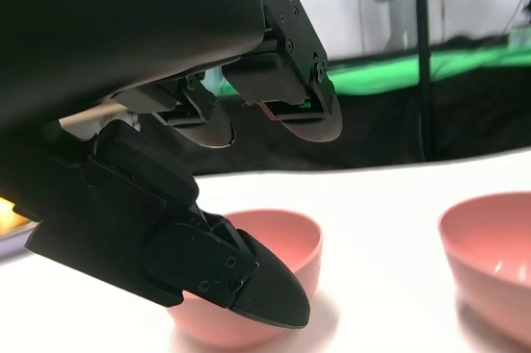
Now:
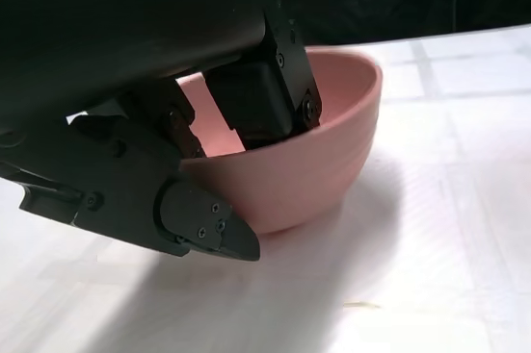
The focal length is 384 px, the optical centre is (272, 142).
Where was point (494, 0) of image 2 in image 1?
[452, 130]
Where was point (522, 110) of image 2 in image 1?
hidden
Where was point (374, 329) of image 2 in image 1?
out of view
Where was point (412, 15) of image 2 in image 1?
[385, 140]
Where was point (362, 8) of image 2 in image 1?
[342, 133]
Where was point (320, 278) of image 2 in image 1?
out of view
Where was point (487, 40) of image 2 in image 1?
[433, 176]
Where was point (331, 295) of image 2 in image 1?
out of view
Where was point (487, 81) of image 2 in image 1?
[427, 214]
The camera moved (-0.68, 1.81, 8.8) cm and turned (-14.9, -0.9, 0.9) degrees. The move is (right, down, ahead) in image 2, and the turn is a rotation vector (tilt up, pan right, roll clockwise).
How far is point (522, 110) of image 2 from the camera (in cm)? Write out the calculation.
Match in image 1: hidden, so can't triangulate
Depth by eye ≈ 24.8 cm
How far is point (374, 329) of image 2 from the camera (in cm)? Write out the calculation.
Match in image 1: out of view, so can't triangulate
Depth by eye ≈ 12.9 cm
